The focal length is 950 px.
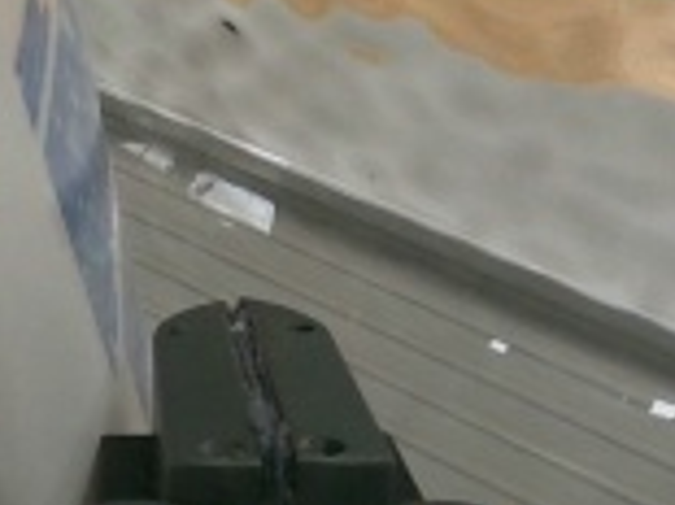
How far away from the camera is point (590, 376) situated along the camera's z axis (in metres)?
0.199

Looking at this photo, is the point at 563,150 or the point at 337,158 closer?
the point at 563,150

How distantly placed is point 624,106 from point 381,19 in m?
0.045

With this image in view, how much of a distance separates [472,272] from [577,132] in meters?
0.041

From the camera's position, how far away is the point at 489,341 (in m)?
0.202

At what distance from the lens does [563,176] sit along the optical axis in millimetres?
191

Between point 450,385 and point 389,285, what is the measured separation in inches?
1.03

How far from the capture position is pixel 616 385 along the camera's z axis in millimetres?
198

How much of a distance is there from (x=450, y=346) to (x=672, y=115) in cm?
6.0

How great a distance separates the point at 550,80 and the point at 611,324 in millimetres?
57

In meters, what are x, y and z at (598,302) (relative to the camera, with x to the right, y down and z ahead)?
(0.052, 0.011, 0.208)

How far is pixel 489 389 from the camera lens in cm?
19.5

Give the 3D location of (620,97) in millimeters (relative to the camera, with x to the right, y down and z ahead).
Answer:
(46, -25, 173)

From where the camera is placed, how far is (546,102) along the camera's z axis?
18.0cm

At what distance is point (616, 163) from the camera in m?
0.183

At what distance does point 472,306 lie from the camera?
0.206 metres

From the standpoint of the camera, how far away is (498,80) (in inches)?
7.12

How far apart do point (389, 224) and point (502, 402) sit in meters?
0.047

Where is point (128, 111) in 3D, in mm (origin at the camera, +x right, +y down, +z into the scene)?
(-52, -35, 233)
